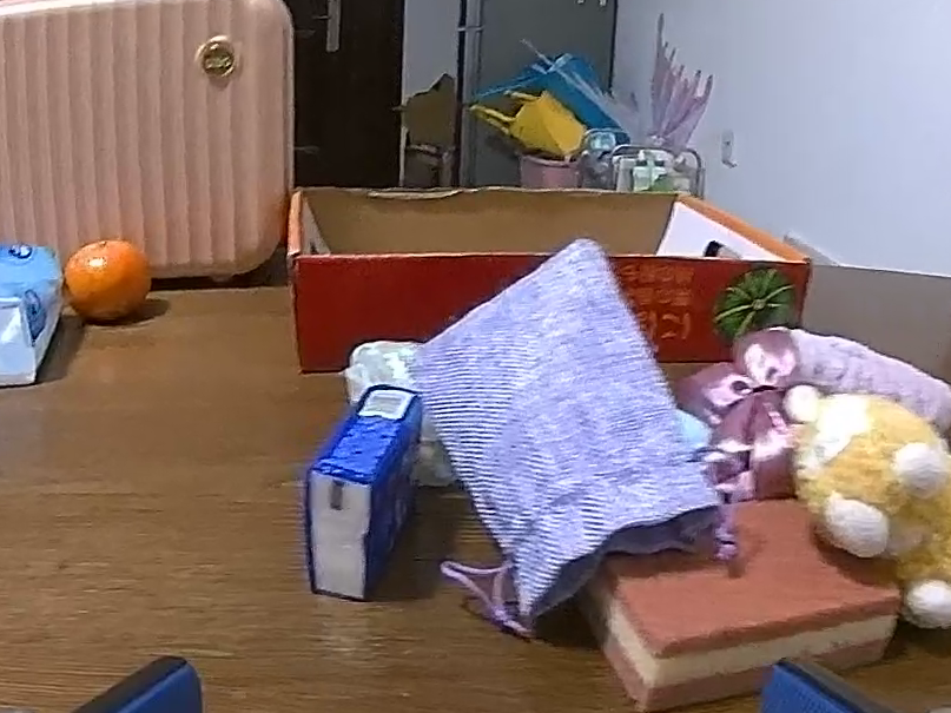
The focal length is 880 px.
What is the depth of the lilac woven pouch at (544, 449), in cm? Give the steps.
True span ≈ 8.0 cm
Edge pixels: (465, 487), (670, 391)
Span in the image = √((670 - 465)² + (487 - 391)²) = 226 px
Depth = focal length × true span / span in the image = 880 × 8.0 / 226 = 31.2 cm
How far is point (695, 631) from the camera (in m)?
0.257
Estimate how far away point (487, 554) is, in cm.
34.1
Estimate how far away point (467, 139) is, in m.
3.036
